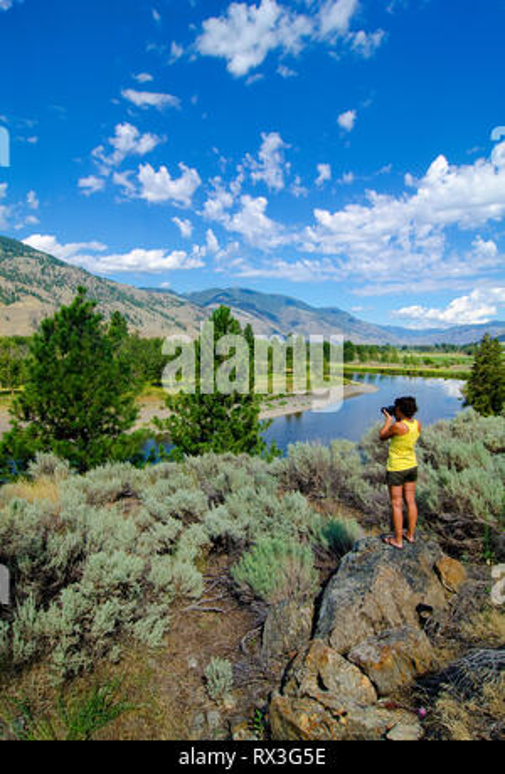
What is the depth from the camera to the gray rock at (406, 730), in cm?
260.7
